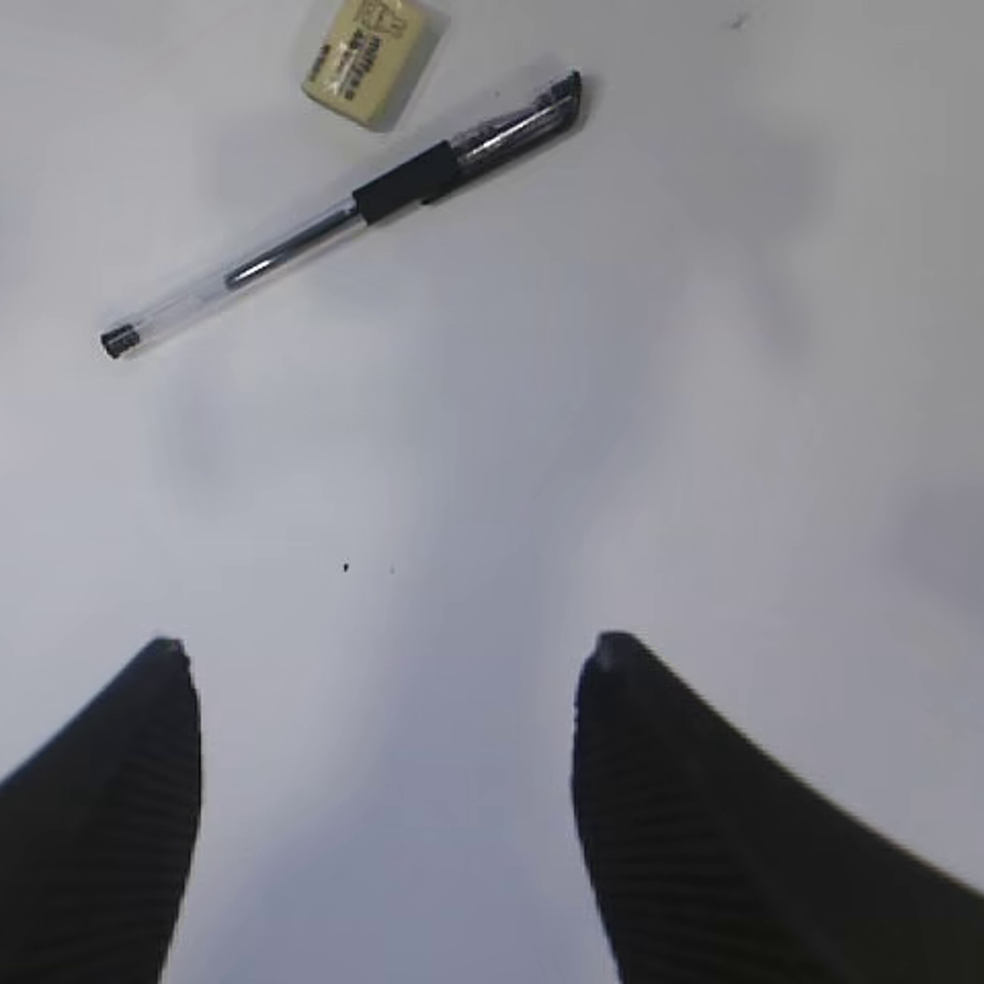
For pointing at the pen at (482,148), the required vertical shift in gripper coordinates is up.
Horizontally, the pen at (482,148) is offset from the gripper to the right.
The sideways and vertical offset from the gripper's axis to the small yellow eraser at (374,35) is 0.3 cm to the right and 6.3 cm up.
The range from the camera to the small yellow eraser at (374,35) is 27.0 cm.
